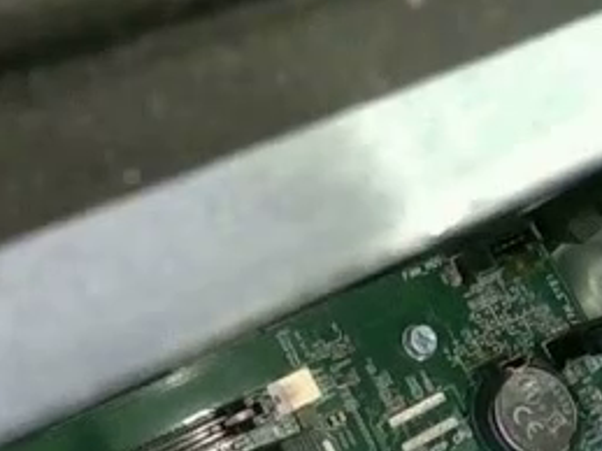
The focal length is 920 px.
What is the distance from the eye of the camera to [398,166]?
0.032m

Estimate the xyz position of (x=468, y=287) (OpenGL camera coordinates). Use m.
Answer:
(0.037, -0.014, -0.216)

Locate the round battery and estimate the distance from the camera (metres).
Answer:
[531, 405], 0.204 metres

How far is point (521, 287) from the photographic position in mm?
222

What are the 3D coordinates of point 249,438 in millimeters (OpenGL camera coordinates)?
(-10, -41, -178)

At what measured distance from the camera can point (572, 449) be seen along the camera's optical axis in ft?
0.675

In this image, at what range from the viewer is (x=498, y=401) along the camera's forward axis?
202 mm

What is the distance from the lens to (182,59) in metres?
0.030

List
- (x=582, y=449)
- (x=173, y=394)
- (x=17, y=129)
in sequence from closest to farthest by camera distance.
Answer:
(x=17, y=129) → (x=173, y=394) → (x=582, y=449)

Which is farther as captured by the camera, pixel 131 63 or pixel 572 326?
pixel 572 326

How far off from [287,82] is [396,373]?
0.175 metres

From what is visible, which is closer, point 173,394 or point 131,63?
point 131,63

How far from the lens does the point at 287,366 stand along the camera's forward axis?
19.1 cm

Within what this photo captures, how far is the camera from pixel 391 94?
0.033m

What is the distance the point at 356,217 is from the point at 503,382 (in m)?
0.180

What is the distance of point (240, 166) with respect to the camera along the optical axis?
3.0 centimetres

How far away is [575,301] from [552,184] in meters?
0.199
